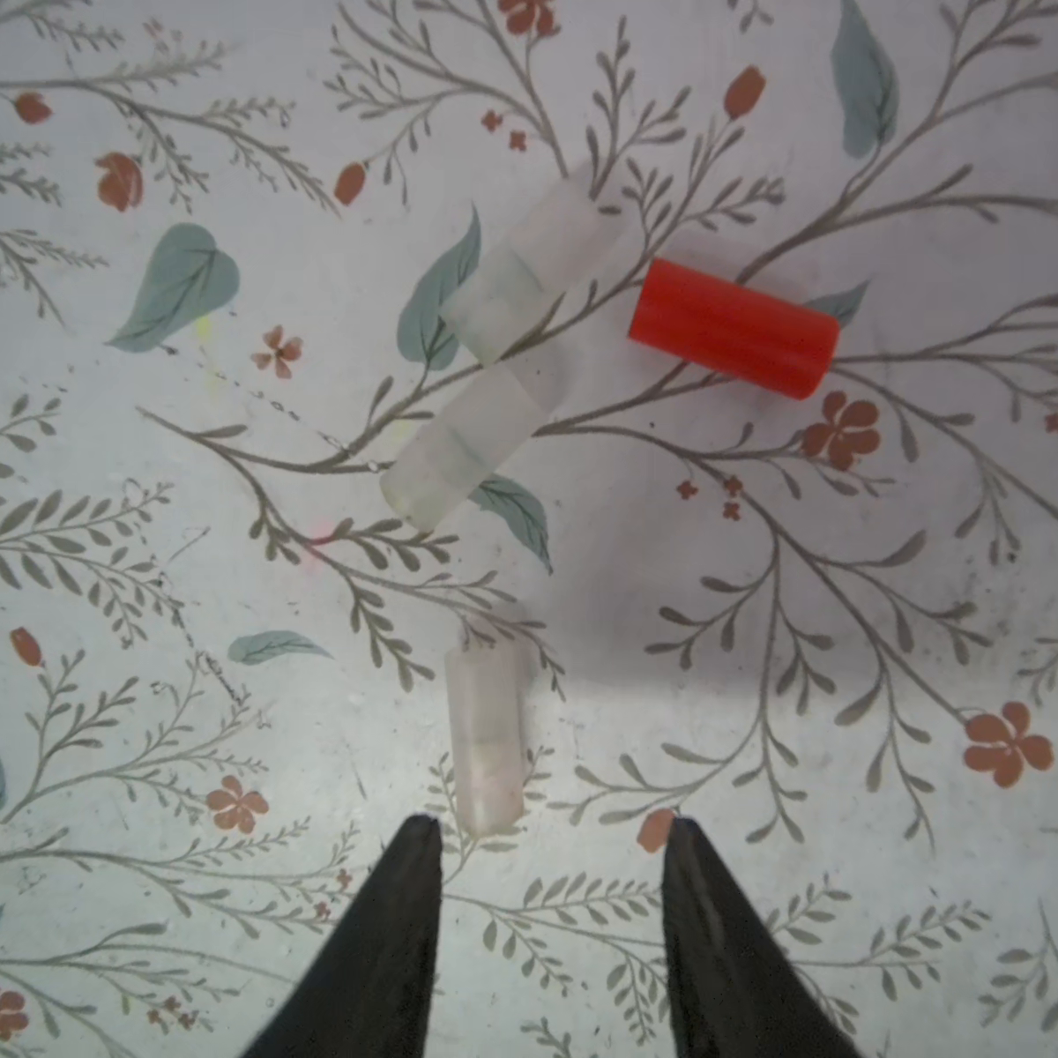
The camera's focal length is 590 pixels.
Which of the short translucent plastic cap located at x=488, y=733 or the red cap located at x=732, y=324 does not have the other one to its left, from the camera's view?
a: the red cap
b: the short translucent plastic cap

b

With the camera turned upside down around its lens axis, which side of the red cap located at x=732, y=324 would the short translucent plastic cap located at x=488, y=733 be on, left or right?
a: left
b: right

b

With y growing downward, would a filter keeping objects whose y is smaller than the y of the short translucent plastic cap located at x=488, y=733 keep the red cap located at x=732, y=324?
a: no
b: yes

b

